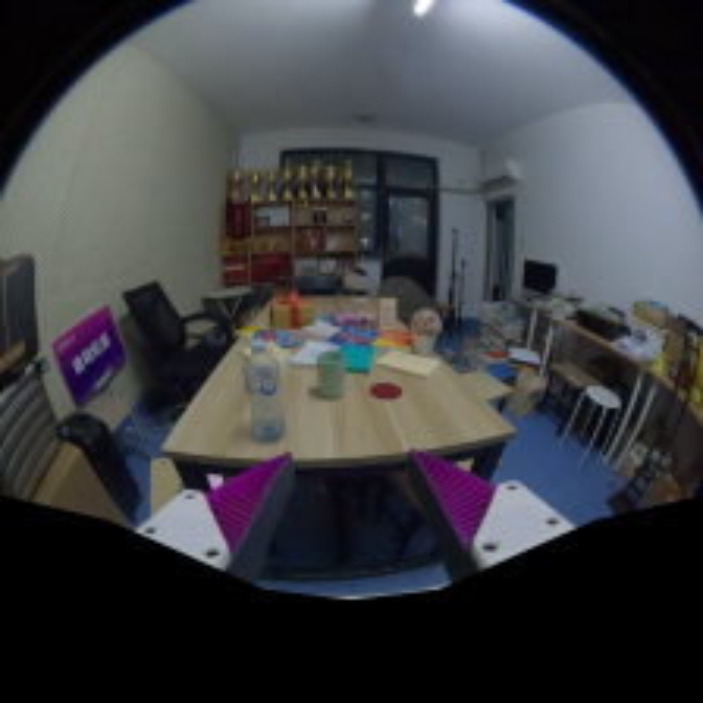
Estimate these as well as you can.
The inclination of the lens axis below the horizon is 22°.
